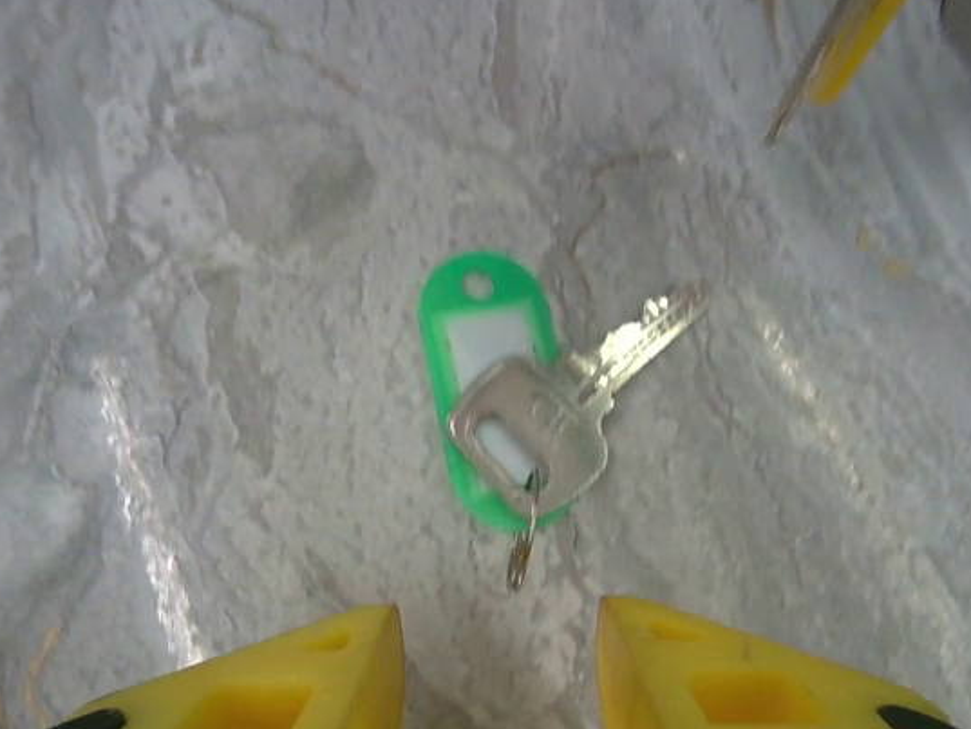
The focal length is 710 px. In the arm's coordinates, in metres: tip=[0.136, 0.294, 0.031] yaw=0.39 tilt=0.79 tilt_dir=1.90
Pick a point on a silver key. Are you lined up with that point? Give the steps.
Silver key: pixel (550, 407)
Going straight down, the gripper lands at: (495, 633)
Offset right in the image ≈ 0.009 m
Offset up in the image ≈ 0.036 m
Image right, in the arm's axes = (cos(yaw), sin(yaw)) = (cos(0.39), sin(0.39)) = (0.925, 0.380)
Image up, in the arm's axes = (-sin(yaw), cos(yaw)) = (-0.380, 0.925)
Move = offset right × image right + offset up × image up = 0.009 × (0.925, 0.380) + 0.036 × (-0.380, 0.925) = (-0.005, 0.037) m
Goal = tip + move = (0.136, 0.294) + (-0.005, 0.037) = (0.131, 0.331) m
Length of the move = √((-0.005)² + 0.037²) = 0.037 m
Lined up (within 0.02 m)? 0.037 ≥ 0.02, so no
